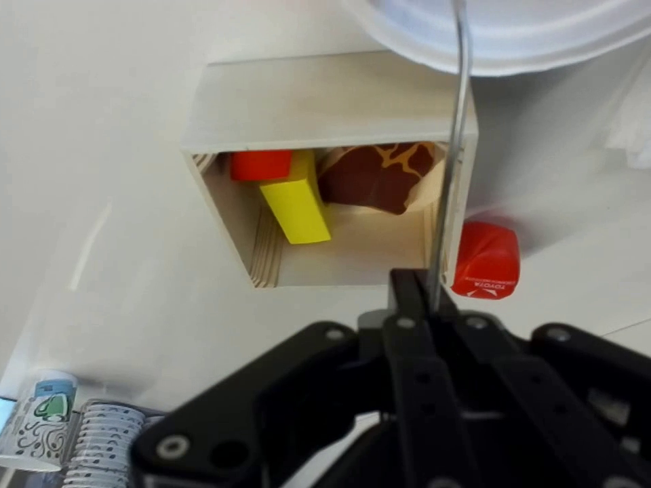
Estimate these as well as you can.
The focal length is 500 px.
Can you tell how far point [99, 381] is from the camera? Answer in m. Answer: 0.713m
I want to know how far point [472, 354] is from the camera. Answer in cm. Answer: 11.3cm
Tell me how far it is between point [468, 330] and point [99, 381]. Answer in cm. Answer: 71.3cm
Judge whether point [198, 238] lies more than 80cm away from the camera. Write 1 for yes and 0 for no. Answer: 0
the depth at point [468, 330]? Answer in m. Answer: 0.124m
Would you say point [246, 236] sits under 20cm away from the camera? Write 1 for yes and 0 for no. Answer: 0
